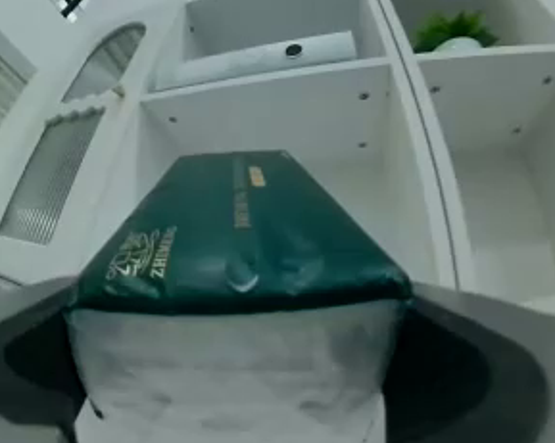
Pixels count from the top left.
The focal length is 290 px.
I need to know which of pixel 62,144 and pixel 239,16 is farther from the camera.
pixel 239,16

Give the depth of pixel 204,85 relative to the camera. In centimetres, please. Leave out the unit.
37.7

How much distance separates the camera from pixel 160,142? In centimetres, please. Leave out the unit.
46.6

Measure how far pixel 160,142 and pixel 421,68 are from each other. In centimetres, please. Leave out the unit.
42.3

